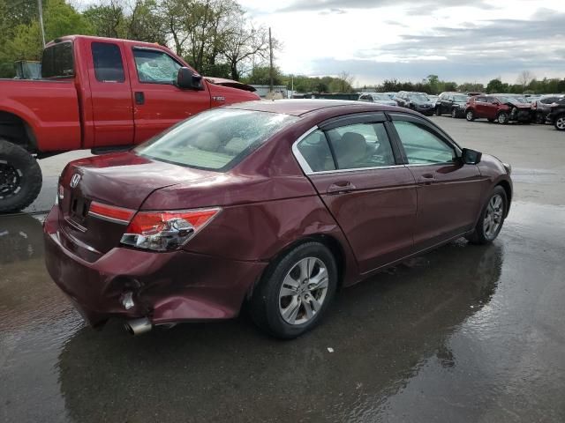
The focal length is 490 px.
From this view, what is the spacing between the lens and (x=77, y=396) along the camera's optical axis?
104 inches

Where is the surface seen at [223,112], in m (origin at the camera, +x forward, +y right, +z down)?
(3.93, -0.47, -0.80)

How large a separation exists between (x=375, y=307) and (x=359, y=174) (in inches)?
41.7

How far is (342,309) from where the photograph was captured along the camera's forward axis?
12.3 feet

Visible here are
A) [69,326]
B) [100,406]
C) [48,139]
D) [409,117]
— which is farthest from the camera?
[48,139]

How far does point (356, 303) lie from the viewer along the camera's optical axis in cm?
386

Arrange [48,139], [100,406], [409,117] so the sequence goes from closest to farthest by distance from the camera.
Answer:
[100,406]
[409,117]
[48,139]

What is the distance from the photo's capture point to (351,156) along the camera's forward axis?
360 centimetres

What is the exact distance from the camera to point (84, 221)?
2924 millimetres

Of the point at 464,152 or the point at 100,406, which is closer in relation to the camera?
the point at 100,406

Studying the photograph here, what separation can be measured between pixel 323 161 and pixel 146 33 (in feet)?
137

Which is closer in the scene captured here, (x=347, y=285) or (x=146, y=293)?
(x=146, y=293)

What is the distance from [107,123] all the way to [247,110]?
11.8 feet

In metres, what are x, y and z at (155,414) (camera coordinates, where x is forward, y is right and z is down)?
(2.53, -0.65, 1.05)

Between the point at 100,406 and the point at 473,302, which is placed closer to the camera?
the point at 100,406

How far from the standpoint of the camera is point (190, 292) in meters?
2.71

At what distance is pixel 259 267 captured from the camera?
9.48 ft

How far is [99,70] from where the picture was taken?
21.8ft

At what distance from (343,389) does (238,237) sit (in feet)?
3.44

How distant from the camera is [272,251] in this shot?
2.92 meters

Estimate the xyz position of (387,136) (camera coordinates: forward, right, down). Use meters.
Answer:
(3.92, 0.84, -0.60)

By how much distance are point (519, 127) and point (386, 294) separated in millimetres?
23663

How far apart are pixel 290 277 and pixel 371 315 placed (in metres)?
0.89
